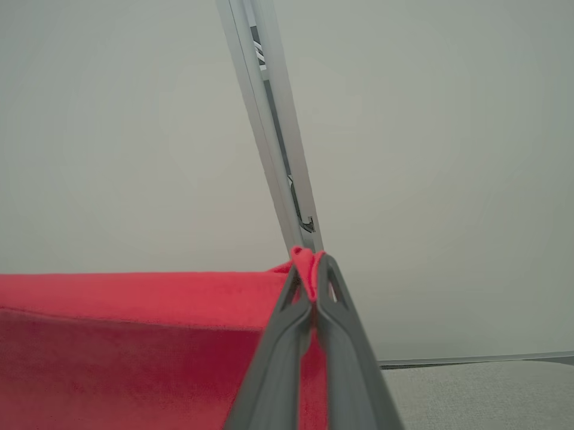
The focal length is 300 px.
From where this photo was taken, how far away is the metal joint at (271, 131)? 18.3 inches.
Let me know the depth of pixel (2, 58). 19.9 inches.
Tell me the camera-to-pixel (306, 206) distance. 19.7 inches.
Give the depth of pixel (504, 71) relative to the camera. 14.0 inches.
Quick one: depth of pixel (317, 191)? 19.0 inches.
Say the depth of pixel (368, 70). 15.6 inches.
